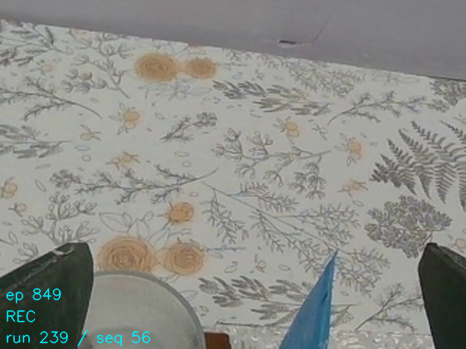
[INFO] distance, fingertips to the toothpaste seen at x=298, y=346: 10.4 cm
